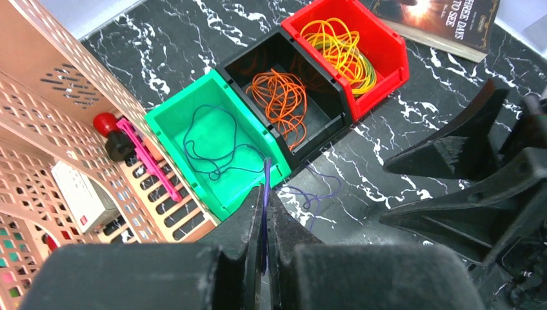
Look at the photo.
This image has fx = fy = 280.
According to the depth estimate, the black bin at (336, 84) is 38.5 centimetres from the camera.
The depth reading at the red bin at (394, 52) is 41.9 centimetres.
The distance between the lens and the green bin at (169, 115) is 40.1 centimetres.
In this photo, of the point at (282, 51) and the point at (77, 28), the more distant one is the point at (77, 28).
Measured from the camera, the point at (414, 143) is 44.0 centimetres away.
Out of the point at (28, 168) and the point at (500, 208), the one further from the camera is the point at (28, 168).
